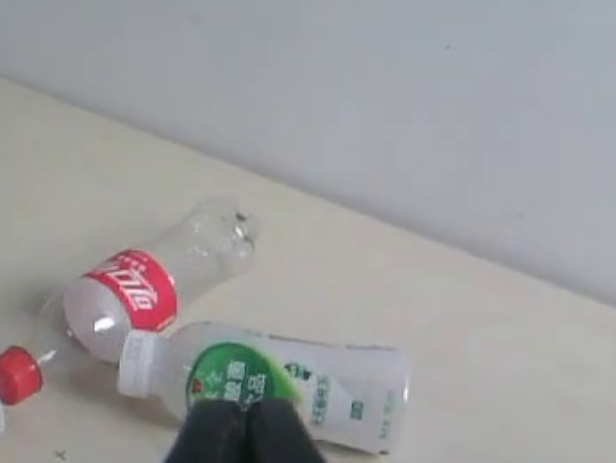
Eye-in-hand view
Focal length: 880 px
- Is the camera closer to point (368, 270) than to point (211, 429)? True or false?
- False.
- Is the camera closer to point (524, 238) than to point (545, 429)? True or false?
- False.
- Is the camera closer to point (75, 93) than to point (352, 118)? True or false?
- False.
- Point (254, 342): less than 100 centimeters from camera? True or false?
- True.
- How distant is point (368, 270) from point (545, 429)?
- 18.6 centimeters.
